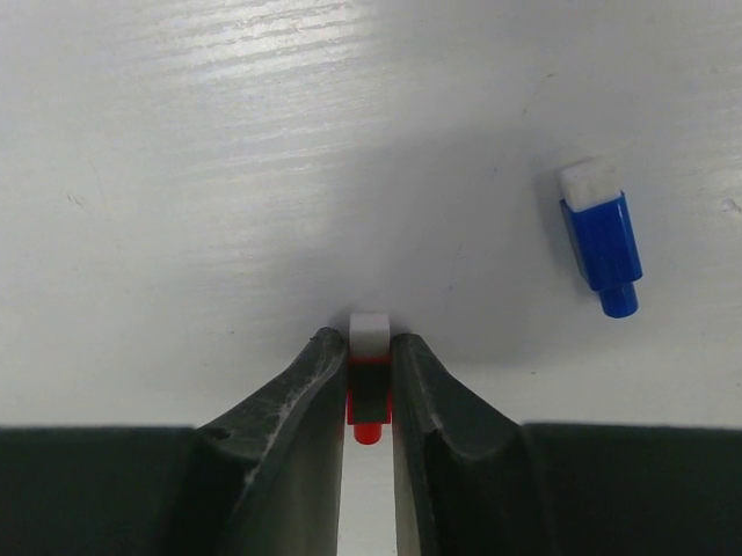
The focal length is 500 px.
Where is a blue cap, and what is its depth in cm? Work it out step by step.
Pixel: (598, 226)
Edge pixels: (578, 262), (635, 249)
Span in pixels = sqrt((635 - 578)**2 + (262 - 249)**2) = 58 px
Real span ~ 1.3 cm
Depth = focal length * real span / span in pixels = 500 * 1.3 / 58 = 11.2 cm
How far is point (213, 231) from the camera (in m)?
0.136
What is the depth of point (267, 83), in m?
0.118
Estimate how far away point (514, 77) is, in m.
0.113
